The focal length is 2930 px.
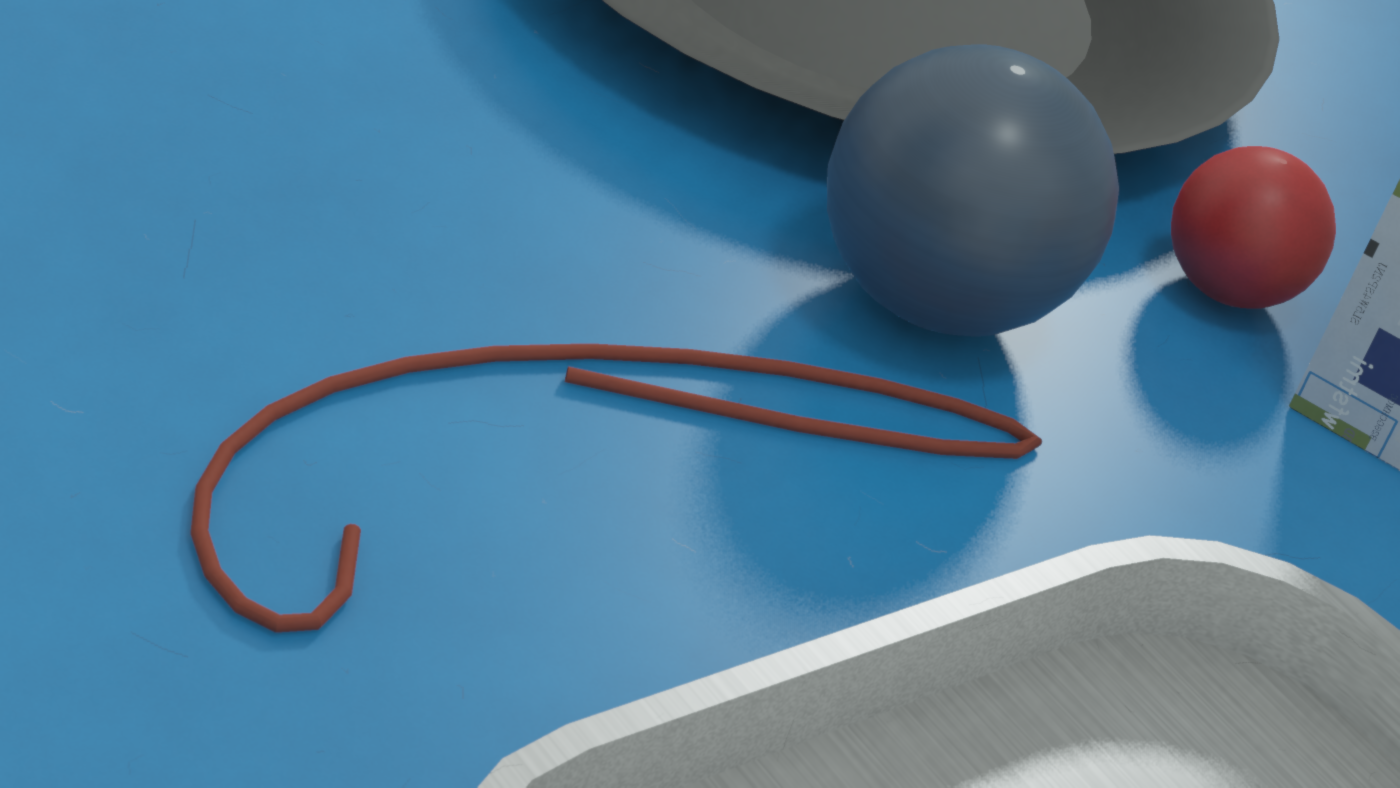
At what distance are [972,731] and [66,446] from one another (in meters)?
0.187

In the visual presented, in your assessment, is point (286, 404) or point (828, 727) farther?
point (286, 404)

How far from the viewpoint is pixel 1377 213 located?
0.779 meters

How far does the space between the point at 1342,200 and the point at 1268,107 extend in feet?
0.140

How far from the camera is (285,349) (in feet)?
2.023

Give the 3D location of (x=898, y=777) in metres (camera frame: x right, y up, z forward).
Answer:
(0.038, -0.073, 0.559)

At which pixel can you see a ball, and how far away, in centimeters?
(1253, 227), 69.8 centimeters

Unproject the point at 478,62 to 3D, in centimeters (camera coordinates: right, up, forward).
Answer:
(-5.5, 8.2, 72.3)

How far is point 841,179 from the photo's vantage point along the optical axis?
0.658 metres

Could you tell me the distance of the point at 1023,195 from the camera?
25.16 inches

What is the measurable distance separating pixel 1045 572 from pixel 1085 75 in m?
0.238

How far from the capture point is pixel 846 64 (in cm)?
76.0

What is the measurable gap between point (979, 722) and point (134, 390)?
18.3cm

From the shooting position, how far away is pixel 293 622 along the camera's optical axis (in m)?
0.549

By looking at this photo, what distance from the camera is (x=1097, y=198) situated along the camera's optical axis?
2.136ft

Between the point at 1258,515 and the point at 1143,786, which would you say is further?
the point at 1258,515

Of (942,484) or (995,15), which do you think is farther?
(995,15)

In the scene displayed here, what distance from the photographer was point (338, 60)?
0.708 m
